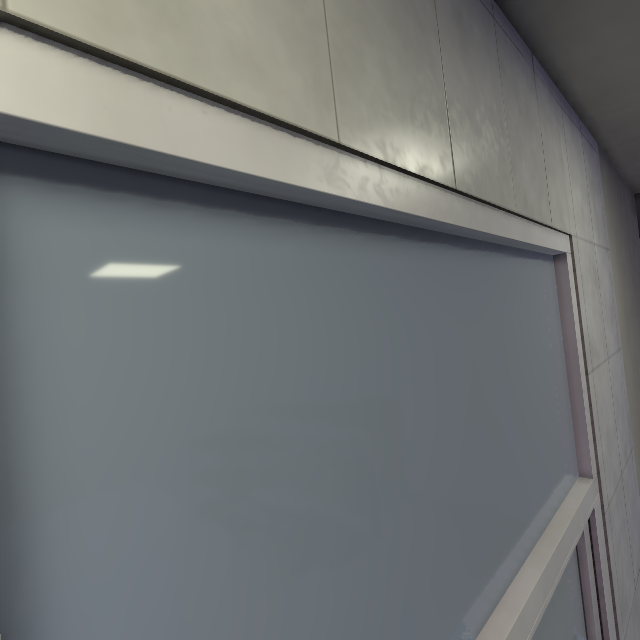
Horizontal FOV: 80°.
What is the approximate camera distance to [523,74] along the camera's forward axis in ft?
3.30

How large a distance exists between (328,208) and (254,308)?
17.8 centimetres

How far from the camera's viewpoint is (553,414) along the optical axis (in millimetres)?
1086

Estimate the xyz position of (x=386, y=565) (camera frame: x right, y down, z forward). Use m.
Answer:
(0.088, 0.326, 0.508)

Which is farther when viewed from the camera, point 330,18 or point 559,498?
point 559,498

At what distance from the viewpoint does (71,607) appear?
0.868 ft

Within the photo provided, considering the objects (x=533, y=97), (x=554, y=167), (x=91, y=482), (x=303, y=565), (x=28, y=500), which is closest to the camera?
(x=28, y=500)

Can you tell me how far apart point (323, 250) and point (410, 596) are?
495 millimetres

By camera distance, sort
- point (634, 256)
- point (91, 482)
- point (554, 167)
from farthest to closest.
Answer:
point (634, 256)
point (554, 167)
point (91, 482)

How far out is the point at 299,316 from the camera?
0.44 m

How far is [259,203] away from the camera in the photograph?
411mm

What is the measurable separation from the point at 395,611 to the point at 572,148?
60.78 inches

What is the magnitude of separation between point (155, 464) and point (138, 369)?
0.08 metres

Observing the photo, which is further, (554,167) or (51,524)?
(554,167)

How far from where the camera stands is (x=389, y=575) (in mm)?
510

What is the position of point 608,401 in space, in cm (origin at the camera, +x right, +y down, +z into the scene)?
(107.8, 30.4, 142.9)

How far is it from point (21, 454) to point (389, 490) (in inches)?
16.78

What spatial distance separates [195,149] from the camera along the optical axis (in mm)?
320

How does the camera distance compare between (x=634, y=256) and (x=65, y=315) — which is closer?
(x=65, y=315)

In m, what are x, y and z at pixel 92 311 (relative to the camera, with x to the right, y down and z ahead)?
(-0.172, -0.006, 0.289)

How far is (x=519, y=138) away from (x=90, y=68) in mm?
966

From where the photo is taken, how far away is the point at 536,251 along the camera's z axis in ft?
3.62

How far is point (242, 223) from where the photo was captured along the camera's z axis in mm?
393
